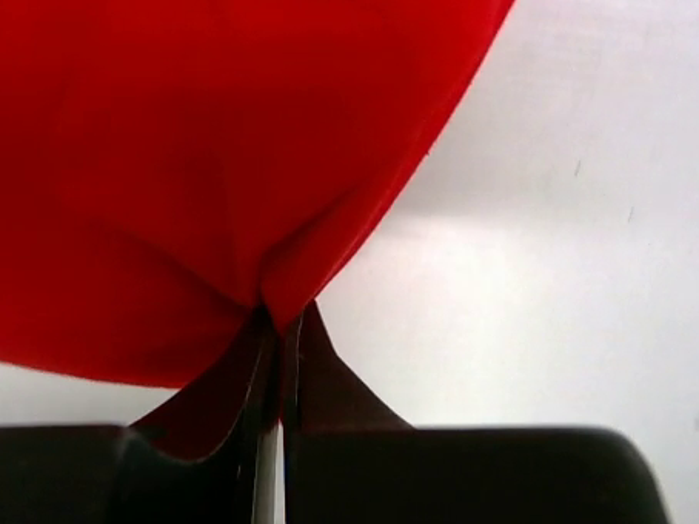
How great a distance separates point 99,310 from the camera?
0.161 meters

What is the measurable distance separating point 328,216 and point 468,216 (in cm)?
5.0

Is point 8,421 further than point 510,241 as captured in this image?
Yes

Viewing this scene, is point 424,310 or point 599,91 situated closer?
point 599,91

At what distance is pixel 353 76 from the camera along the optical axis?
0.138 metres

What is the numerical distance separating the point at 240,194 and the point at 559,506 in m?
0.125

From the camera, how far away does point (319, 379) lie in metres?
0.094

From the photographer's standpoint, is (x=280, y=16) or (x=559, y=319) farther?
(x=559, y=319)

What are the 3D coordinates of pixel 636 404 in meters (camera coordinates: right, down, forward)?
(0.094, 0.046, 0.206)

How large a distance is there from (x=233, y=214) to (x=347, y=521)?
0.407ft

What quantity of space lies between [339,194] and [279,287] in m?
0.026

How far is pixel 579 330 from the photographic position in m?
0.194

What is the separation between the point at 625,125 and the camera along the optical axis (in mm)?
164

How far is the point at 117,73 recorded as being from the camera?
0.143 meters

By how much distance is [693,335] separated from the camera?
19.3cm

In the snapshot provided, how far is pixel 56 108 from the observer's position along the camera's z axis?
0.148 meters

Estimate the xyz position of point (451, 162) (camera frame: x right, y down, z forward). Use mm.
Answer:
(28, -28, 171)

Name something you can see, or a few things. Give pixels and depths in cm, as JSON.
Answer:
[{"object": "cloth", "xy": [123, 124], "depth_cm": 14.8}]
